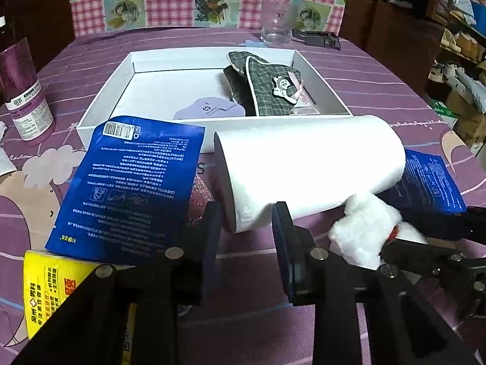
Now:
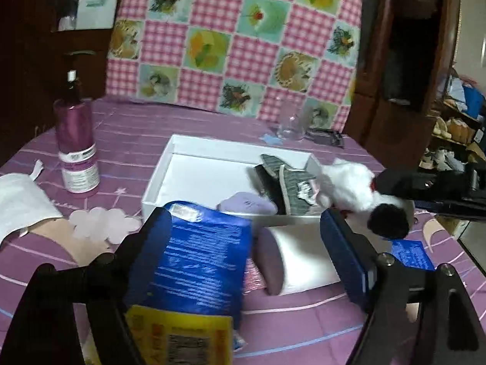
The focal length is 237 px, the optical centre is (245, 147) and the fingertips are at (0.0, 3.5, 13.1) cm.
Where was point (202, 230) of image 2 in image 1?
[138, 148]
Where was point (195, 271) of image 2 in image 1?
[121, 203]
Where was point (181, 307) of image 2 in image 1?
[102, 255]
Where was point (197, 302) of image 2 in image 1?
[120, 247]
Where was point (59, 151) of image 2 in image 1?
[5, 102]
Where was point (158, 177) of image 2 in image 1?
[104, 99]
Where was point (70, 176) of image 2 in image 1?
[19, 123]
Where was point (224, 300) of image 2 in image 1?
[154, 243]
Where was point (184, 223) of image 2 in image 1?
[119, 143]
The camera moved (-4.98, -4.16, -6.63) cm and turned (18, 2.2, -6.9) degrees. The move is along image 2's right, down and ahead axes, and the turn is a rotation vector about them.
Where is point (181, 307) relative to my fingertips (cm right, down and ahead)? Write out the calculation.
In image 1: (102, 255)
Lens distortion: too large to triangulate
Depth ≈ 15.5 cm
Right of the camera ≈ -5.1 cm
Down from the camera ≈ 12.9 cm
Offset = (right, down, depth) − fingertips = (-5.1, 12.9, 15.5) − (0.0, 3.5, 13.1) = (-5.1, 9.4, 2.4) cm
Is that point where the fingertips would close? no
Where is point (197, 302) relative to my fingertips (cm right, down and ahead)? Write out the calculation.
In image 1: (120, 247)
Lens distortion: too large to triangulate
Depth ≈ 16.2 cm
Right of the camera ≈ -4.0 cm
Down from the camera ≈ 12.8 cm
Offset = (right, down, depth) − fingertips = (-4.0, 12.8, 16.2) − (0.0, 3.5, 13.1) = (-4.0, 9.3, 3.1) cm
Is that point where the fingertips would close? no
